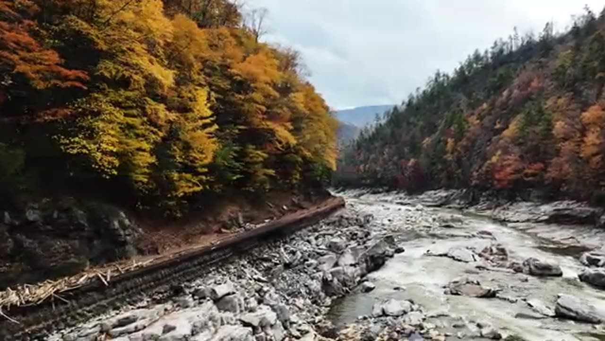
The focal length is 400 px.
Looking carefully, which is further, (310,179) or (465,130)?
(465,130)

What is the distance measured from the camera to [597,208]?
36469 mm

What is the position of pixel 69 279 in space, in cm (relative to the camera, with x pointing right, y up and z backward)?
(-677, -315, -1173)

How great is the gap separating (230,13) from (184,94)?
1772 centimetres

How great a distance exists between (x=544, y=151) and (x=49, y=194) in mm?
53061

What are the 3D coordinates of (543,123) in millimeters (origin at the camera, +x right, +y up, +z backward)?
(30012, 5861, -50375)

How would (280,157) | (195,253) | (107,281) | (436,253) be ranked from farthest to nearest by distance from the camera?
(280,157), (436,253), (195,253), (107,281)

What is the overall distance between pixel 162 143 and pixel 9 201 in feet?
20.6

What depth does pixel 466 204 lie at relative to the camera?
6078cm

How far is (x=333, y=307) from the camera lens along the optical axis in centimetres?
1659

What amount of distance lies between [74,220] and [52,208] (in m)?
0.78

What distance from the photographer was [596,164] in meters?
37.2

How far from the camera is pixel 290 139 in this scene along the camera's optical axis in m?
28.8

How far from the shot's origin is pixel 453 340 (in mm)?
13281

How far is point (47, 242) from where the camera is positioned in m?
12.0

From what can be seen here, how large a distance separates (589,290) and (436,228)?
18.9m

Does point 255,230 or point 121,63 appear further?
point 255,230

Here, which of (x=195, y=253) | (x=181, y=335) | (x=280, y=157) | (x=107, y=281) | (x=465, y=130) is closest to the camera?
(x=181, y=335)

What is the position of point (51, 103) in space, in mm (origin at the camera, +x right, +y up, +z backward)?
(-7953, 2136, -12820)

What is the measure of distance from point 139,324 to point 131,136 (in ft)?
21.1

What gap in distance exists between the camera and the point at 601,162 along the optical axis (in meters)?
36.7

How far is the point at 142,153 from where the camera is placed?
14.3 metres

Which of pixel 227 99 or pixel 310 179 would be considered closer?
pixel 227 99
